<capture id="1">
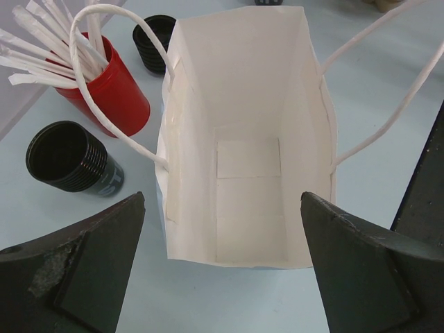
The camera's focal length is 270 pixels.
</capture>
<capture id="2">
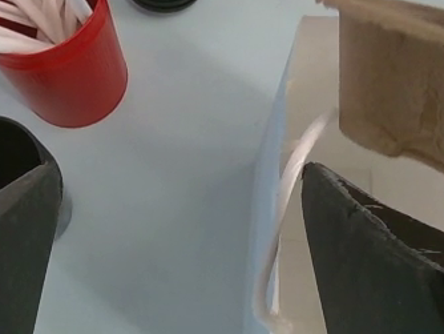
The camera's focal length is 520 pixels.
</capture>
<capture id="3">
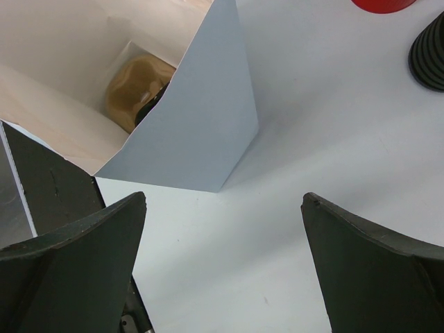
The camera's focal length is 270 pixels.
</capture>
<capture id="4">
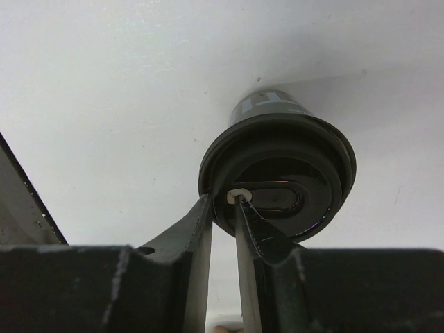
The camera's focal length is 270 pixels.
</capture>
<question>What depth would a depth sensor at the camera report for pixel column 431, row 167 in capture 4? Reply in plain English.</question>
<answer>Pixel column 431, row 167 in capture 4 sits 26.8 cm from the camera.</answer>
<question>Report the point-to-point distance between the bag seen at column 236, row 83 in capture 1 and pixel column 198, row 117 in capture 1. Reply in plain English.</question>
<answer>The estimated distance from pixel column 198, row 117 in capture 1 to the bag seen at column 236, row 83 in capture 1 is 6.3 cm.</answer>
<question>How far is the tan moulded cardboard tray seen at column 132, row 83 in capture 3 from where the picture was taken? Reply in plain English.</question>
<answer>The distance from the camera to the tan moulded cardboard tray seen at column 132, row 83 in capture 3 is 39.3 cm.</answer>
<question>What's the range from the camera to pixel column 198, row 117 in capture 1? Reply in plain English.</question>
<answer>The distance from the camera to pixel column 198, row 117 in capture 1 is 34.5 cm.</answer>
